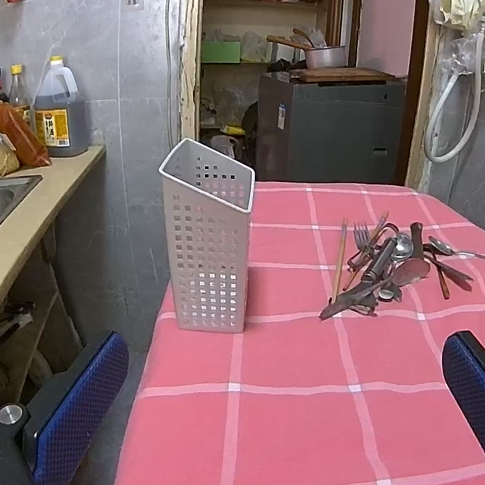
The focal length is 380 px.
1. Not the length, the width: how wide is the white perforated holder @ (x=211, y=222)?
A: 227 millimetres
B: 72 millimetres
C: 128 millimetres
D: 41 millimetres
B: 72 millimetres
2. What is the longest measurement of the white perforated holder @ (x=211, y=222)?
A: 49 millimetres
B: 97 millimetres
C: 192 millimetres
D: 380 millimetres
C: 192 millimetres
